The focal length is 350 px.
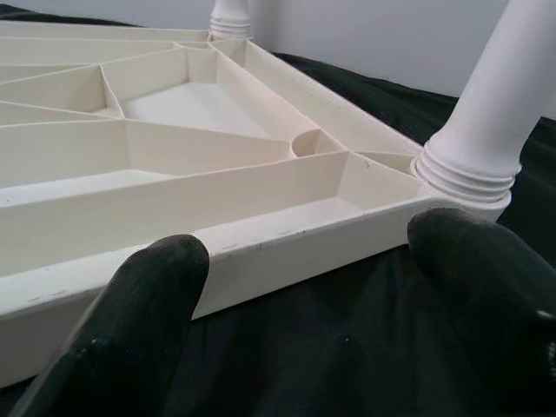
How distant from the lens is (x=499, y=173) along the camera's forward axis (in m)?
0.182

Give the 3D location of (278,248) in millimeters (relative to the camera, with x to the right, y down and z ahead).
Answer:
(-1, 17, 134)

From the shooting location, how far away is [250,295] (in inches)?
5.86

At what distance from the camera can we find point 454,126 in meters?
0.186

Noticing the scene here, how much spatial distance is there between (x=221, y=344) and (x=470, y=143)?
0.154 metres

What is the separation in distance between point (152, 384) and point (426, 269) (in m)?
0.069

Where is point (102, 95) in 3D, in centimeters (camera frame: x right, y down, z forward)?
(-12.7, -7.7, 25.0)

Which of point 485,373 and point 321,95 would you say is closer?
point 485,373

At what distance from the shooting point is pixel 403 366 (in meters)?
0.138

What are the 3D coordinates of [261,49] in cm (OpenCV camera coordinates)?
(-2.0, -16.4, 37.4)

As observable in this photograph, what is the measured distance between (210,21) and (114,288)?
401 millimetres

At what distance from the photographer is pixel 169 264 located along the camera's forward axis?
0.078 metres

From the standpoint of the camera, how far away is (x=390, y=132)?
0.234m

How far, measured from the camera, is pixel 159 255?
7.9 cm

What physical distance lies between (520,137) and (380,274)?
0.321ft

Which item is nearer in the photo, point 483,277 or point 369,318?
point 483,277

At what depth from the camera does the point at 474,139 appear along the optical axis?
17.9 centimetres

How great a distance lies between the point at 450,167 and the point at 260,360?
136 millimetres

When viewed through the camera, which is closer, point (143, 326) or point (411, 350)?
point (143, 326)

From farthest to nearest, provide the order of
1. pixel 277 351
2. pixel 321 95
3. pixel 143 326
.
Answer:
1. pixel 321 95
2. pixel 277 351
3. pixel 143 326

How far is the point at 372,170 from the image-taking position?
19.7 centimetres

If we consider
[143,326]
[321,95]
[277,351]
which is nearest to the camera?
[143,326]

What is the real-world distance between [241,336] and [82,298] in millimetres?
63
